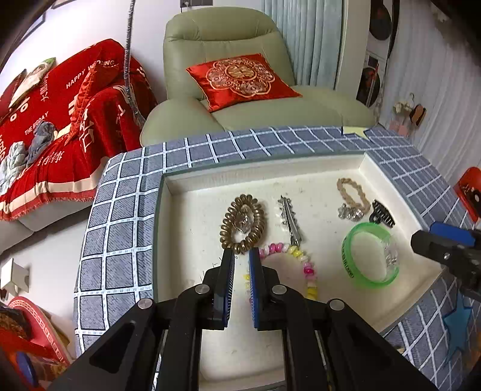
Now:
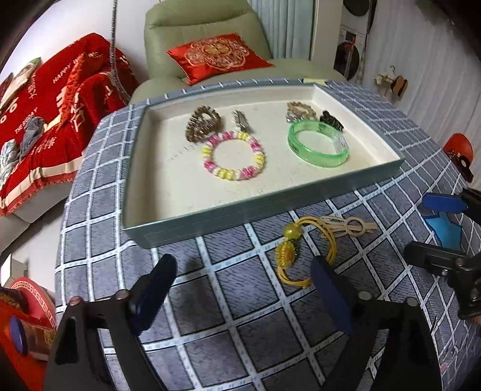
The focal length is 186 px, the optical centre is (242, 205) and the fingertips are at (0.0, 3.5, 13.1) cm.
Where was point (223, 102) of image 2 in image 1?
[262, 172]
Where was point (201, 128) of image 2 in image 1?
[241, 233]
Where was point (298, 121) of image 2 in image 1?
[354, 223]
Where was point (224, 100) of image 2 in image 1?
[263, 170]
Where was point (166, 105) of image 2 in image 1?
[191, 175]
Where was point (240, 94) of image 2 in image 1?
[283, 165]
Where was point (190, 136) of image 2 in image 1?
[226, 241]
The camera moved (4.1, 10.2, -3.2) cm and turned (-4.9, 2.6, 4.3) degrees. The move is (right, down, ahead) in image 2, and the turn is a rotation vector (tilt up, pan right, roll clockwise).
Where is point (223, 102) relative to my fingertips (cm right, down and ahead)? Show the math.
In image 1: (262, 172)
Lens distortion: too large to triangulate
Estimated depth: about 25.3 cm
Right of the camera: about -3.0 cm
Down from the camera: about -15.9 cm
Offset = (right, down, depth) - fingertips = (-3.0, -15.9, 25.3) - (0.0, 3.5, 13.1) = (-3.0, -19.4, 12.2) cm
Would closing now pinch that exact spot? no
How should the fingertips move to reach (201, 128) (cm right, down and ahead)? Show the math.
In image 1: (241, 233)
Lens distortion: too large to triangulate
Estimated depth: about 19.9 cm
Right of the camera: about -4.8 cm
Down from the camera: about -9.0 cm
Offset = (right, down, depth) - fingertips = (-4.8, -9.0, 19.9) - (0.0, 3.5, 13.1) = (-4.8, -12.5, 6.8) cm
Would closing now pinch that exact spot? no
